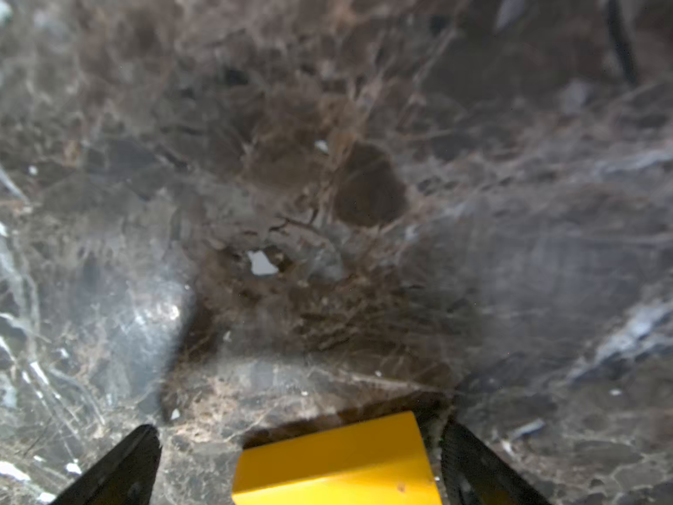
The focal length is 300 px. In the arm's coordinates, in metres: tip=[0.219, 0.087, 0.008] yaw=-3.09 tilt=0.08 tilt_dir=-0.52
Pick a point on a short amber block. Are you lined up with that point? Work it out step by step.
Short amber block: pixel (339, 474)
Spot straight below the gripper: (298, 436)
Error right in the image ≈ 0.012 m
Error up in the image ≈ 0.000 m
Image right, in the arm's axes = (cos(yaw), sin(yaw)) = (cos(-3.09), sin(-3.09)) = (-0.999, -0.052)
Image up, in the arm's axes = (-sin(yaw), cos(yaw)) = (0.052, -0.999)
Move = error right × image right + error up × image up = 0.012 × (-0.999, -0.052) + 0.000 × (0.052, -0.999) = (-0.012, -0.001) m
Target = tip + move = (0.219, 0.087) + (-0.012, -0.001) = (0.207, 0.086) m
Distance to move = √((-0.012)² + (-0.001)²) = 0.012 m
Lined up (within 0.02 m)? 0.012 < 0.02, so yes
